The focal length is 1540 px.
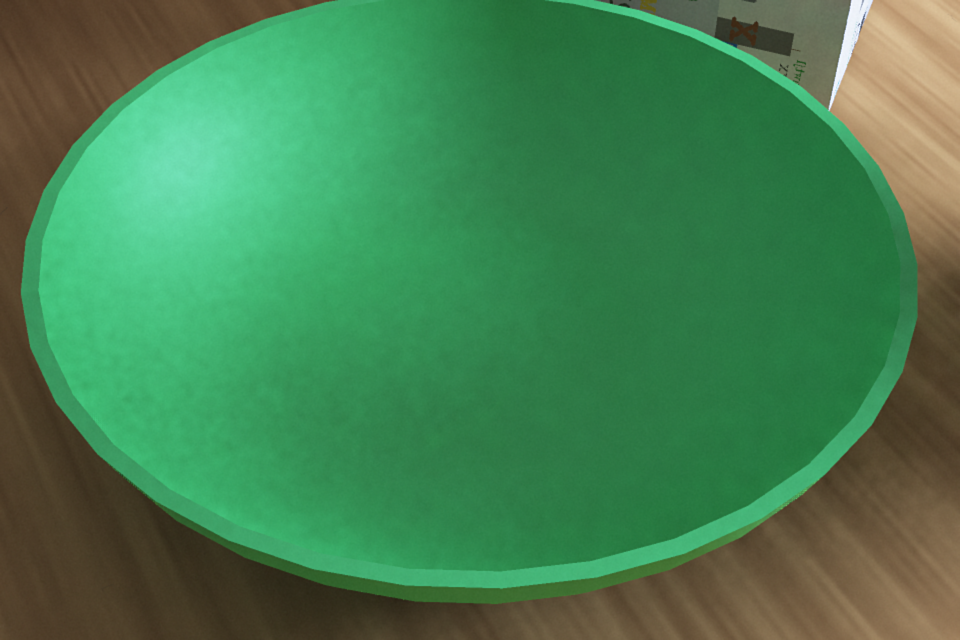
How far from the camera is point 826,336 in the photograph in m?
0.28

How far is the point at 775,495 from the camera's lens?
23.6 centimetres

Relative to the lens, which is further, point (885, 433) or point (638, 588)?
point (885, 433)

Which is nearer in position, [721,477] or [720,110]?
[721,477]

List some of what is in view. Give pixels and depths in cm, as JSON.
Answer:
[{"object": "bowl", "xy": [469, 294], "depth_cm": 31.6}]

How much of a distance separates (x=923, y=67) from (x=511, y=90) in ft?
0.37

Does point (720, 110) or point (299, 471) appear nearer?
point (299, 471)

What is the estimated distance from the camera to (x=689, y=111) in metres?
0.33

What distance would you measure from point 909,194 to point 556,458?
0.384 feet

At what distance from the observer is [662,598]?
268 mm

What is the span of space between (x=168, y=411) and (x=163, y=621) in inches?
1.51

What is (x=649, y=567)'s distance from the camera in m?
0.23

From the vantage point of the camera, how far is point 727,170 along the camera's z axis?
321mm

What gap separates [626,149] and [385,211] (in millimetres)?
54

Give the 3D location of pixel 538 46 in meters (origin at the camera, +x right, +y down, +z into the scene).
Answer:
(0.013, -0.060, 0.338)

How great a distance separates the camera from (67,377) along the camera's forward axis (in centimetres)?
25.4

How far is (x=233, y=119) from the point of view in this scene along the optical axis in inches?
12.76

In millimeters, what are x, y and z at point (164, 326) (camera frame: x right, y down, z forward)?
(-61, 1, 296)
